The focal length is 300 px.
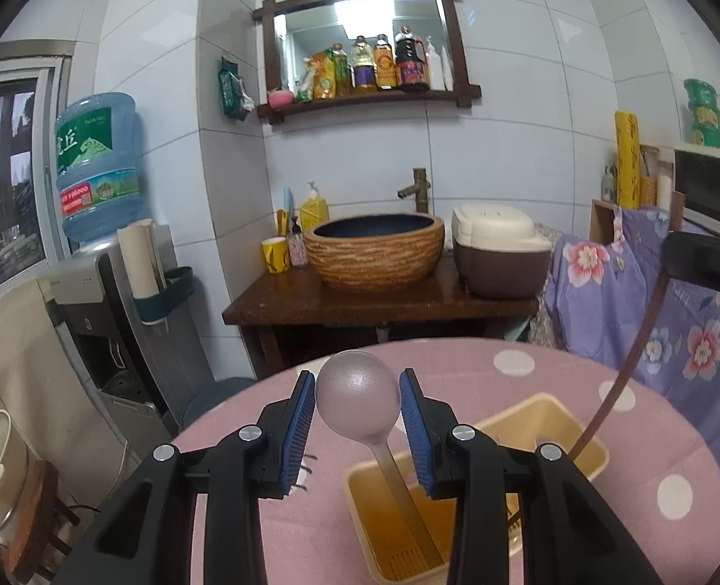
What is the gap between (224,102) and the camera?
63.9 cm

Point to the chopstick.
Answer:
[633,360]

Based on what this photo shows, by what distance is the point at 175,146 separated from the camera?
1.958ft

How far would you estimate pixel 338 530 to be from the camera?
0.213 meters

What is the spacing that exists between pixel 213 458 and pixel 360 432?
0.061 m

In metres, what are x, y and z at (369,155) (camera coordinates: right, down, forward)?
(0.034, -0.470, 0.941)

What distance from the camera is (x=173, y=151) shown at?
60.3cm

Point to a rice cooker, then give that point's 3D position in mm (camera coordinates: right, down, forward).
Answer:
(500,251), at (280, -83, 543)

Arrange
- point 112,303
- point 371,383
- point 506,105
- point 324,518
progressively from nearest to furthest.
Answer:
point 371,383 < point 324,518 < point 112,303 < point 506,105

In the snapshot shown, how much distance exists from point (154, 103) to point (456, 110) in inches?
37.24

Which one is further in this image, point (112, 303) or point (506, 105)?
point (506, 105)

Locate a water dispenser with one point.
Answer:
(101, 171)

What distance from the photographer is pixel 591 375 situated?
0.344 metres

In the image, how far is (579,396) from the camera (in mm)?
317

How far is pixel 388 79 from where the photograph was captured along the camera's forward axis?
754 mm

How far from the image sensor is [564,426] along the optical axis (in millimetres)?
138

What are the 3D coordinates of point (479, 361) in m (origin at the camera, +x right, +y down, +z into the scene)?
(0.188, 0.108, 0.429)

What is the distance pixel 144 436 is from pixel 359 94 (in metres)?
1.262

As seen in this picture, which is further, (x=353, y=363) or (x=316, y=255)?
(x=316, y=255)

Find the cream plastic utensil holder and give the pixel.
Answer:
[594, 449]

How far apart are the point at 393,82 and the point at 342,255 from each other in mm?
603

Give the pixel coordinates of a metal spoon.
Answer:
(358, 401)

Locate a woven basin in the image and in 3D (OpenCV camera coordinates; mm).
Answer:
[375,249], at (33, -93, 631)
